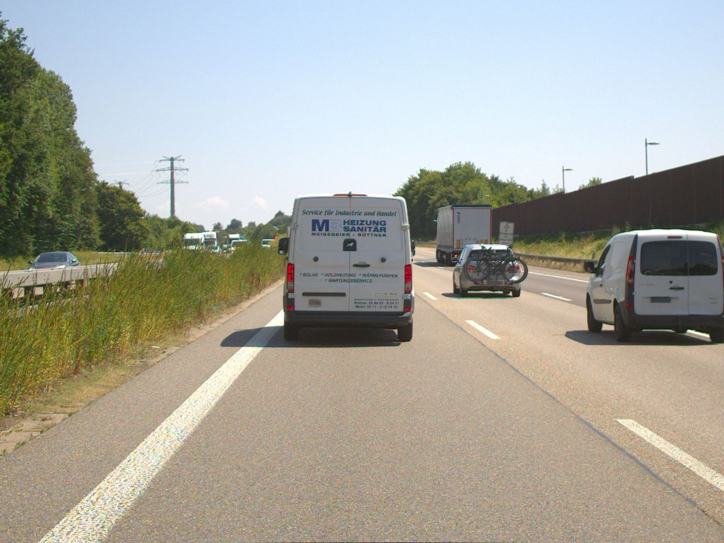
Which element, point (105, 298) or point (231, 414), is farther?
point (105, 298)

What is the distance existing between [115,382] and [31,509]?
825 cm

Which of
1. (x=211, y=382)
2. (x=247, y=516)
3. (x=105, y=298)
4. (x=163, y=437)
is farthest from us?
(x=105, y=298)

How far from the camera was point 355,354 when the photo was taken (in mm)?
21148

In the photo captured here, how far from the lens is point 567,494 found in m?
9.52

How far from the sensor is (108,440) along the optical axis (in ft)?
39.2

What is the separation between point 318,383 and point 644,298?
8.20 meters

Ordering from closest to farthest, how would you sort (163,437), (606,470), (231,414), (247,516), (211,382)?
(247,516), (606,470), (163,437), (231,414), (211,382)

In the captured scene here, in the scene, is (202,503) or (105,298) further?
(105,298)

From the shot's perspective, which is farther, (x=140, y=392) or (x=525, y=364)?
(x=525, y=364)

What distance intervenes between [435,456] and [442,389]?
5102mm

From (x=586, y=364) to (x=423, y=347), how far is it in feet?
12.3

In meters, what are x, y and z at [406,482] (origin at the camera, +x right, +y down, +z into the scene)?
(0.29, 1.34, 9.93)

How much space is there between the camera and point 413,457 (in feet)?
36.3

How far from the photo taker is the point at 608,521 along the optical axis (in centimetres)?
858

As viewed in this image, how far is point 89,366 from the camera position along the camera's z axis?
57.2 feet

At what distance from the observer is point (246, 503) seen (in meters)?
9.09

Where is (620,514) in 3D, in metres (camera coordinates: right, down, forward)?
(1.48, 1.38, 8.85)

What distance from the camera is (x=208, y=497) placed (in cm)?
944

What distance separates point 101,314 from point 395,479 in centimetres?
1029

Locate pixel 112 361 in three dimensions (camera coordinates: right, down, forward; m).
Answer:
(-3.03, 1.08, 18.87)

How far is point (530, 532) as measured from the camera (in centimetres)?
829

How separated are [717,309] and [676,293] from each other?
679 millimetres
